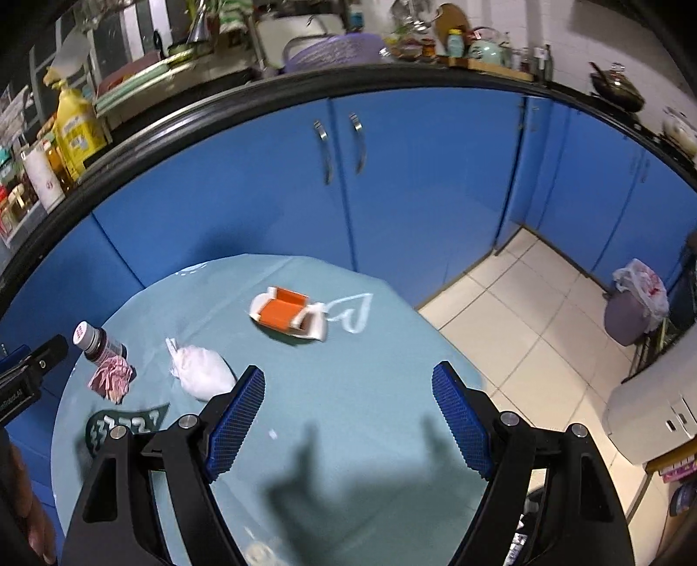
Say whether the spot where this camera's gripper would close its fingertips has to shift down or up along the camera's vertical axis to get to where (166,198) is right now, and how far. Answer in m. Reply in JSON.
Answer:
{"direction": "up", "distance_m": 0.165}

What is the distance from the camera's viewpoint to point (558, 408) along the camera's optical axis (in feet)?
2.088

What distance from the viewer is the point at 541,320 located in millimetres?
861

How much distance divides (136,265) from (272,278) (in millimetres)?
224

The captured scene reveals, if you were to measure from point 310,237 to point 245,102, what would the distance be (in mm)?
264

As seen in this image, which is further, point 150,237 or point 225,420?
point 150,237

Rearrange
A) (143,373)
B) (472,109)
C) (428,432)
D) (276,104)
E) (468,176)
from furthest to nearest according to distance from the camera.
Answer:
(468,176), (472,109), (276,104), (143,373), (428,432)

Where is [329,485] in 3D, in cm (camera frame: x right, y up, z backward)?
(-1.3, -13.4, -15.5)

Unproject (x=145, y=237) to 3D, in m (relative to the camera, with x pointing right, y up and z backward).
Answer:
(-0.280, 0.080, -0.286)

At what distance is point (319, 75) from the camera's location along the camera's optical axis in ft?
0.982

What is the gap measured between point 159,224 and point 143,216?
0.094 feet

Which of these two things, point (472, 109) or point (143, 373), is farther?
point (472, 109)

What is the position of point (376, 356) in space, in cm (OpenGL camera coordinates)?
(2.4, -5.0, -21.8)

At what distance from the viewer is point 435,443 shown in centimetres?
16.6

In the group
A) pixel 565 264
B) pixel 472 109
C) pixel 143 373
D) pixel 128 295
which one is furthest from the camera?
pixel 565 264

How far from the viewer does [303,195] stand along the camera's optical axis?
40.7cm

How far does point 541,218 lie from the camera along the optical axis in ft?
3.489

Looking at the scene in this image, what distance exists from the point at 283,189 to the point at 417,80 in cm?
32.5

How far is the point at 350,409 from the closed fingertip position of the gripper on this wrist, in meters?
0.080

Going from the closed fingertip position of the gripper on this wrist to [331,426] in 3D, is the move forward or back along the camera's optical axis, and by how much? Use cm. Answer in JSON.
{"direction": "forward", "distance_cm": 5.4}

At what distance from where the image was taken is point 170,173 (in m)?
0.260

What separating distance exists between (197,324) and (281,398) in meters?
0.135

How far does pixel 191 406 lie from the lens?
0.652ft

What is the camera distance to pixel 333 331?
23.8 cm

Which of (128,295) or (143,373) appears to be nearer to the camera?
(143,373)

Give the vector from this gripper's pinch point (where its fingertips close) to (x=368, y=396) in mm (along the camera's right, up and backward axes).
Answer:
(15, -41, -67)
